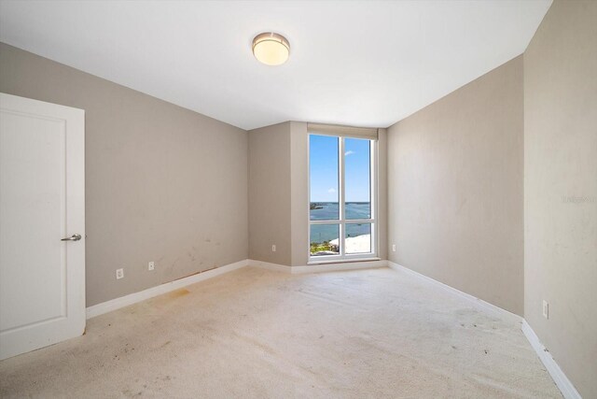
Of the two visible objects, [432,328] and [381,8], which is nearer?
[381,8]

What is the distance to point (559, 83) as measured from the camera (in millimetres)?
1550

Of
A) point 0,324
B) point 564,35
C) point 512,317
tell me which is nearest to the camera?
point 564,35

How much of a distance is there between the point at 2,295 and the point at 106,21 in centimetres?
221

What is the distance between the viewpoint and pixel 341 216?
4.12 metres

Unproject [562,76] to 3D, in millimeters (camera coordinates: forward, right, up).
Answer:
(1503, 1729, 805)

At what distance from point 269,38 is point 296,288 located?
285 cm

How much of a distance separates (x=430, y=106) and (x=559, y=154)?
1.98 meters

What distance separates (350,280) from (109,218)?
3182mm

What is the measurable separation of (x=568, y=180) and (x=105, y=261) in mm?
3999

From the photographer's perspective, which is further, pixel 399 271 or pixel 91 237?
pixel 399 271

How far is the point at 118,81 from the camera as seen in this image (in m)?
2.56

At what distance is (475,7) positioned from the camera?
159cm

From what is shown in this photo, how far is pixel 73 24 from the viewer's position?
1.74 meters

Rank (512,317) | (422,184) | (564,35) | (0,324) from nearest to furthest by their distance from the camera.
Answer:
(564,35)
(0,324)
(512,317)
(422,184)

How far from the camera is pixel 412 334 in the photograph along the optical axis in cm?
206

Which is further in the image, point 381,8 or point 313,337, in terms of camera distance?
point 313,337

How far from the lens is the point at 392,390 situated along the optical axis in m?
1.45

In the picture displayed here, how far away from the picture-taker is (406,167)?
3787 mm

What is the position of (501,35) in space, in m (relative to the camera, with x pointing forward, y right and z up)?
(1.88, 1.66, 1.34)

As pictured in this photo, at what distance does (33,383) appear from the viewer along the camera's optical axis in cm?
151

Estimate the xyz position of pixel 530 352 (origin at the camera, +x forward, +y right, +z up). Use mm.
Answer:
(1803, 1818, -1200)

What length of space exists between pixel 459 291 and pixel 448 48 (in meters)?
2.66
